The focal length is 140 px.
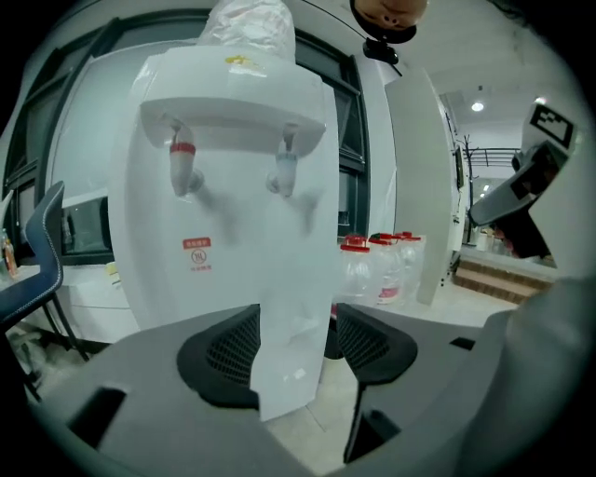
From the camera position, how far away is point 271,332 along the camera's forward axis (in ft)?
0.682

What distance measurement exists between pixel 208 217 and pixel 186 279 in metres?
0.081

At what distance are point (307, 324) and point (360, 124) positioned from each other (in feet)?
5.192

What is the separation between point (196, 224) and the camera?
0.145 m

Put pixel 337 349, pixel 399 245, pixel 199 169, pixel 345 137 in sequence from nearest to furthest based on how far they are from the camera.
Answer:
1. pixel 199 169
2. pixel 337 349
3. pixel 399 245
4. pixel 345 137

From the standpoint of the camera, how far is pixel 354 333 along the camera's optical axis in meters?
0.069

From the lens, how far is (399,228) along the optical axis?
966mm

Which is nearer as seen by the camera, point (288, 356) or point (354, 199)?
point (288, 356)

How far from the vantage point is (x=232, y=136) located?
0.440 feet

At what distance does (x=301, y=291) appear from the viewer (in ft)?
0.727

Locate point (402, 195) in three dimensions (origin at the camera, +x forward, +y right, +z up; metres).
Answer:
(0.910, 0.807, 0.322)

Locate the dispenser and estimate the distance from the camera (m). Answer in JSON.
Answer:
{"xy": [234, 113], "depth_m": 0.119}

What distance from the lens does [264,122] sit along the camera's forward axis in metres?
0.138

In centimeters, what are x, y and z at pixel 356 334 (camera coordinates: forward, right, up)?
(6.8, 3.4, -5.6)

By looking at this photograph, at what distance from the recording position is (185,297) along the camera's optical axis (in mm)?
144

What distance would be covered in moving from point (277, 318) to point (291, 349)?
9.1cm

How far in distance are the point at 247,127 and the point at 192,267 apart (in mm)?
179

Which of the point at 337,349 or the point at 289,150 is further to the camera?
the point at 337,349
